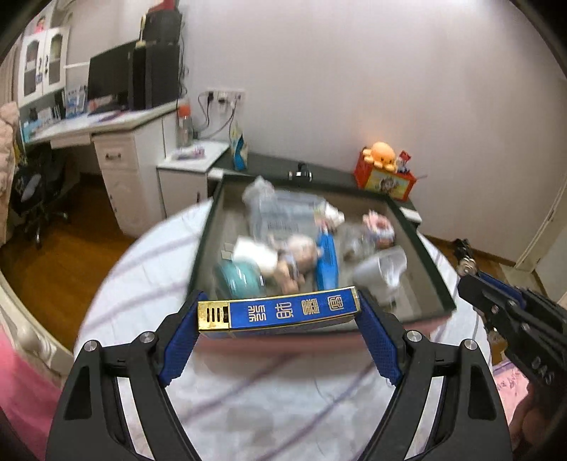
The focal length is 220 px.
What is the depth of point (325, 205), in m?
0.272
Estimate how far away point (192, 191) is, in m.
1.078
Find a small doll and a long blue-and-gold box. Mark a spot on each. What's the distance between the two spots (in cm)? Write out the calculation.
Small doll: at (297, 259), depth ~ 22.1 cm
Long blue-and-gold box: at (280, 311), depth ~ 9.9 cm
Difference in the image plane ~ 2.2 cm
Depth difference = 22.1 - 9.9 = 12.2 cm
Straight-line distance = sqrt(difference in the image plane**2 + depth difference**2) = sqrt(2.2**2 + 12.2**2) = 12.4 cm
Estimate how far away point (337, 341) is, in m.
0.164
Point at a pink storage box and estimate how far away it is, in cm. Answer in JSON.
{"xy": [430, 266], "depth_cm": 23.0}
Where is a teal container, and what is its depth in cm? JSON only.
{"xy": [241, 279], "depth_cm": 18.5}
